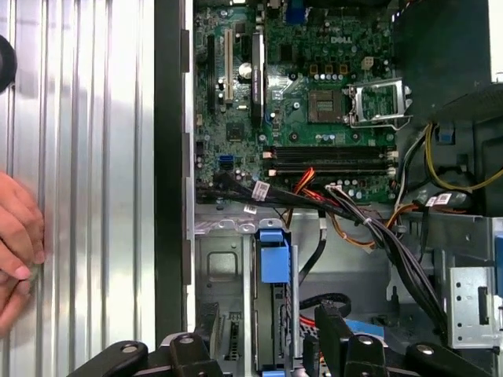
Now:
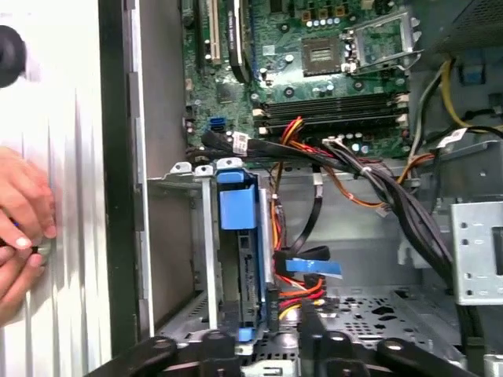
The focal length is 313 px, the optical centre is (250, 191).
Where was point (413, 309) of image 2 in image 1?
[396, 338]
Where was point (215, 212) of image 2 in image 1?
[254, 265]
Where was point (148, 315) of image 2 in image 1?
hidden
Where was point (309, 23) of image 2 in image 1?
[316, 76]
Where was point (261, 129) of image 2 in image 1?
[270, 172]
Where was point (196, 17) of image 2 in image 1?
[209, 55]
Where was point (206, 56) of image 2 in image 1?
[218, 95]
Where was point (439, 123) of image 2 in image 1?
[418, 175]
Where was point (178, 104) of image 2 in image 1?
hidden
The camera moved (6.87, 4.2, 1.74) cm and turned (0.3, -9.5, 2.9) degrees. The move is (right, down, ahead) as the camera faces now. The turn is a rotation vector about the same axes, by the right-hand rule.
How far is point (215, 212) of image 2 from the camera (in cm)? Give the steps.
Same point in image 1: (254, 265)
Lens distortion: small
Corrected for the turn = (254, 265) rotated by (-0.3, 9.5, -2.9) degrees = (310, 266)
Shift in x = 310 - 215 = 95 px
Pixels from centre = 310 - 250 = 60 px
Depth = (focal length · move right - pixels from centre · move ahead) / shift = (313 · 6.87 - 60 · 1.74) / 95 = (2150.31 - 104.4) / 95 = 2045.91 / 95 = 21.5 cm
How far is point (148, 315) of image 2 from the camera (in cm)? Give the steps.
Same point in image 1: hidden, so can't triangulate
Depth by eye ≈ 20.6 cm
